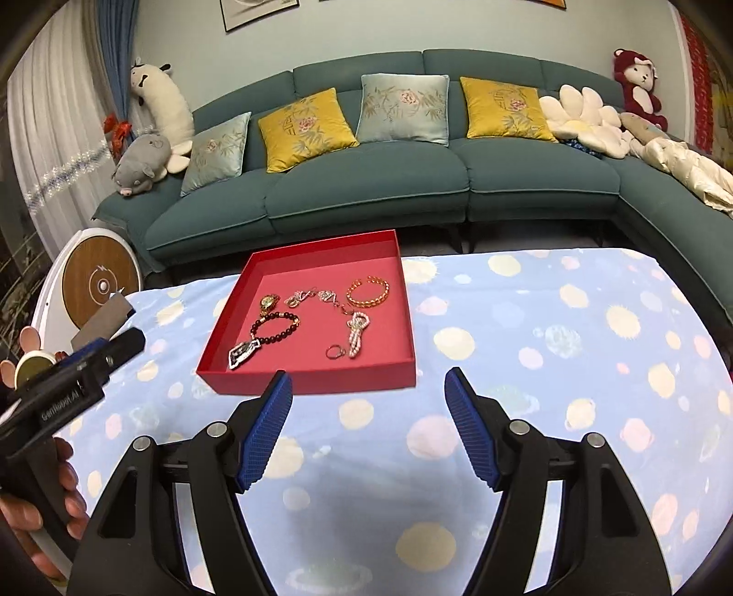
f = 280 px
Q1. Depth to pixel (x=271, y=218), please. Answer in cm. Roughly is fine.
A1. Approx. 94 cm

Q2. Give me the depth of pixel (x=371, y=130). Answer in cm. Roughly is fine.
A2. Approx. 111 cm

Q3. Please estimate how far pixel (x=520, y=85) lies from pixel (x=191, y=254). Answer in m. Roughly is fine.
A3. Approx. 1.85 m

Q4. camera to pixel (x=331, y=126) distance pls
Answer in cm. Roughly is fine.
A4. Approx. 110 cm

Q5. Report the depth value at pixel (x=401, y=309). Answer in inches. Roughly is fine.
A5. Approx. 14 in

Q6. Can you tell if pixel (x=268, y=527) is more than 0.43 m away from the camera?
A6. Nope

